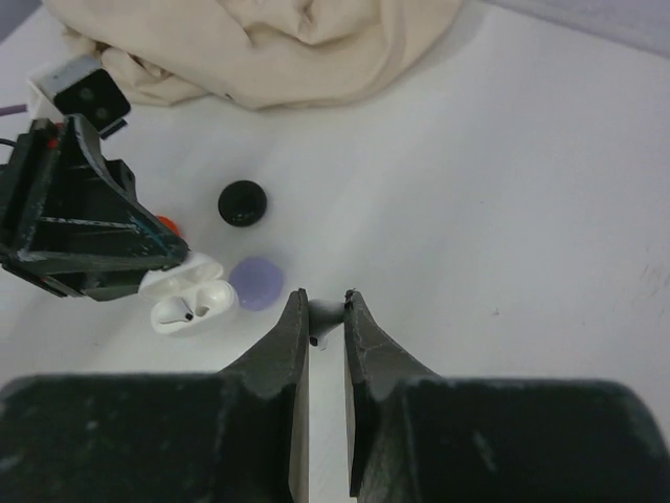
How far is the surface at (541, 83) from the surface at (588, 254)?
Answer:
19.2 cm.
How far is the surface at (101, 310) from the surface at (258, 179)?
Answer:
20.0 cm.
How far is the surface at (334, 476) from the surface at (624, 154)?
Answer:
39.4 cm.
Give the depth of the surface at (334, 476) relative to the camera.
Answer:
32.0 cm.
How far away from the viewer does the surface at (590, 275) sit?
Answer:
35.2 cm.
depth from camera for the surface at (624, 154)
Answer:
38.8 cm.
